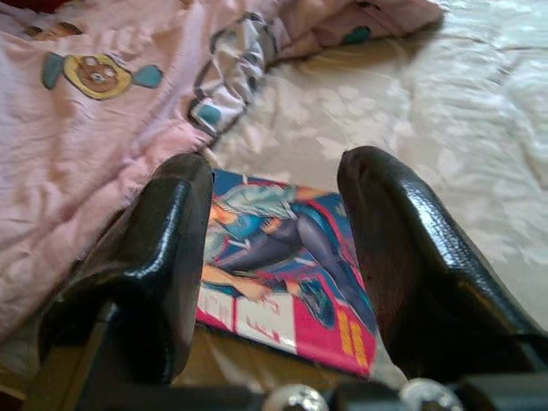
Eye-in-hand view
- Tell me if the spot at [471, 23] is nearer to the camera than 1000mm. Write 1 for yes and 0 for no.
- 1
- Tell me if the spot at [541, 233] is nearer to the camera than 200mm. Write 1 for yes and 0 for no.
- 0
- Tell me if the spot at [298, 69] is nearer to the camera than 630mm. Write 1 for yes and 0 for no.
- 1
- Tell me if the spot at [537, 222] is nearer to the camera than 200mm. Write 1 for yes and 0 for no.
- 0
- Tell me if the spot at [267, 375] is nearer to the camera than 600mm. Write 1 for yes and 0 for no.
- 1
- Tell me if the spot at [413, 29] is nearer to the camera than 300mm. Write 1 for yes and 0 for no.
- 0
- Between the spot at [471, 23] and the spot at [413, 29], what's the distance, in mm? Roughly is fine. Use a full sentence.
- The vector from the spot at [471, 23] to the spot at [413, 29] has a length of 128mm.
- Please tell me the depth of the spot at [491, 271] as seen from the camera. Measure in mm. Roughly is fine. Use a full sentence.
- From the look of it, the spot at [491, 271] is 64mm from the camera.
